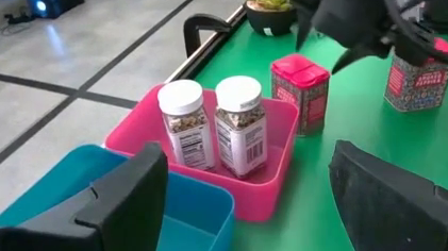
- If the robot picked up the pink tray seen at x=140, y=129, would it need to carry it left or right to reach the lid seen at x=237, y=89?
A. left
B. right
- B. right
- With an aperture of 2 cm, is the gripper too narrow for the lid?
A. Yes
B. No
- A. Yes
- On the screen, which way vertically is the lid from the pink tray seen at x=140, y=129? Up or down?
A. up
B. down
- A. up
